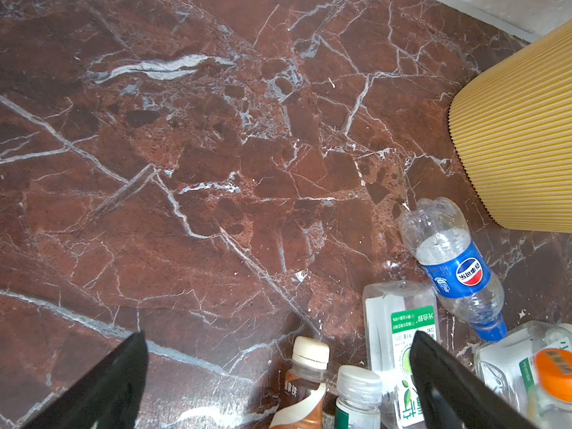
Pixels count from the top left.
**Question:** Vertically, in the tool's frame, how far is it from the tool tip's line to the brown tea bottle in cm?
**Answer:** down by 16.3 cm

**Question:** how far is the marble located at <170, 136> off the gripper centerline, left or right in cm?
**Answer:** left by 9.6 cm

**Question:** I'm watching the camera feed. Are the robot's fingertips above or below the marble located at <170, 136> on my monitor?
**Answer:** below

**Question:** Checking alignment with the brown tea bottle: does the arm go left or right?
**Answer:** right

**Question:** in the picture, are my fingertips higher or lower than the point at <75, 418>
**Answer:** higher

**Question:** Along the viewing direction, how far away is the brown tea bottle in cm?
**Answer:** 21.9 cm

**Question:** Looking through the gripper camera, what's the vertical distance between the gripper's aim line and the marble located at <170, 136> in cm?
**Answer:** up by 2.0 cm

